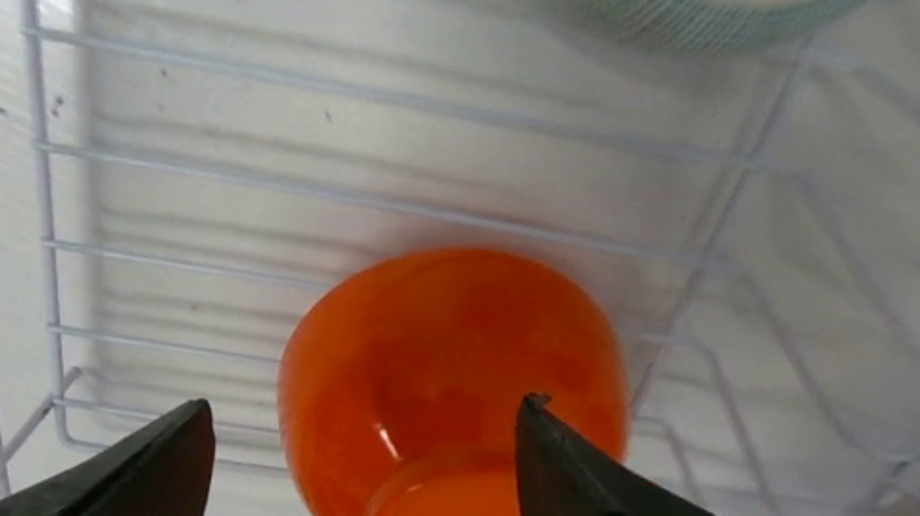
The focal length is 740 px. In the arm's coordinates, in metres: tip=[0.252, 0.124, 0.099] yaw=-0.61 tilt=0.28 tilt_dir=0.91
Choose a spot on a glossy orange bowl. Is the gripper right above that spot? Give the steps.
Glossy orange bowl: pixel (412, 369)
Where the gripper would land: (366, 253)
Error right in the picture ≈ 0.012 m
Error up in the picture ≈ -0.012 m
Picture right, in the arm's axes = (cos(yaw), sin(yaw)) = (cos(-0.61), sin(-0.61)) = (0.820, -0.573)
Picture up, in the arm's axes = (-sin(yaw), cos(yaw)) = (0.573, 0.820)
Move = error right · picture right + error up · picture up = 0.012 · (0.820, -0.573) + (-0.012) · (0.573, 0.820) = (0.003, -0.017) m
Target = tip + move = (0.252, 0.124) + (0.003, -0.017) = (0.255, 0.107) m
Distance to move = √(0.003² + (-0.017)²) = 0.017 m
Lined up (within 0.02 m)? 0.017 < 0.02, so yes
